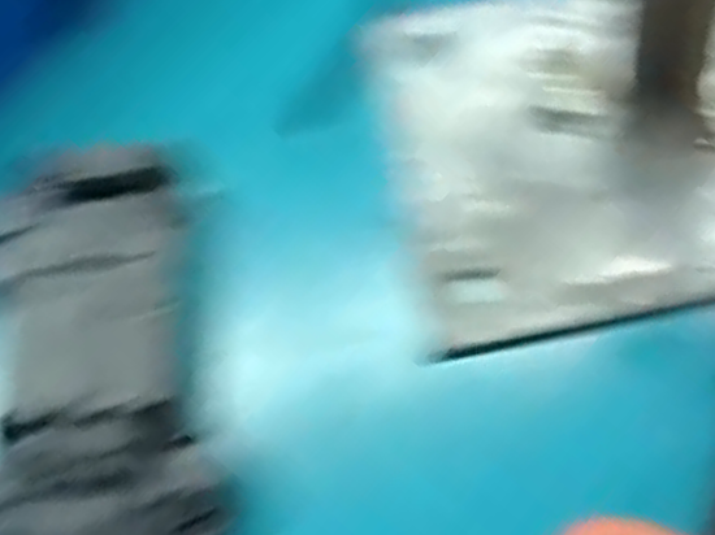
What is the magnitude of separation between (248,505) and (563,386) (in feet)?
0.470

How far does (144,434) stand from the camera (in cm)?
44.6

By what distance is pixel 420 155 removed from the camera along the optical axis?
50.0 centimetres

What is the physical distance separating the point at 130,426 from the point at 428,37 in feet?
0.792

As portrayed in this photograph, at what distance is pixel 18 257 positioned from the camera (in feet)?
1.558

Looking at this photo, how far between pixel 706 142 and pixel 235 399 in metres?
0.250

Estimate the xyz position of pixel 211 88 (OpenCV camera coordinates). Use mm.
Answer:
(-86, -108, 623)

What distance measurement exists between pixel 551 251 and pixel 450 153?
72 millimetres

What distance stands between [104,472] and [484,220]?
0.195 meters

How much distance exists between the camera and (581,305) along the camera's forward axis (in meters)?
0.458

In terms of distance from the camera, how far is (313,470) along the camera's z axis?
0.448 metres

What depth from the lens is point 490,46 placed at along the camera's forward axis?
1.696ft

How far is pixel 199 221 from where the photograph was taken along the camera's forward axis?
0.497m

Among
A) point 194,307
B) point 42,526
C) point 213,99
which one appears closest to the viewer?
point 42,526

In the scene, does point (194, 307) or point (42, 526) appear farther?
point (194, 307)

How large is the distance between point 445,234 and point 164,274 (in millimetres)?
129

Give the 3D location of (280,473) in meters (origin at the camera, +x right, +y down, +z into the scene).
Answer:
(-0.031, 0.086, 0.447)

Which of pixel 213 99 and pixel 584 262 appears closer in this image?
pixel 584 262

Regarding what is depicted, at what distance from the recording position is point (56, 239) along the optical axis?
483 mm

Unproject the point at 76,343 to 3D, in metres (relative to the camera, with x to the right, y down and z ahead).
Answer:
(-0.116, 0.031, 0.458)

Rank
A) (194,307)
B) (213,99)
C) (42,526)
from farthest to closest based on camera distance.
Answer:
(213,99) → (194,307) → (42,526)

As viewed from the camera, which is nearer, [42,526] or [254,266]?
[42,526]

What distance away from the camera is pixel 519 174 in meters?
0.484
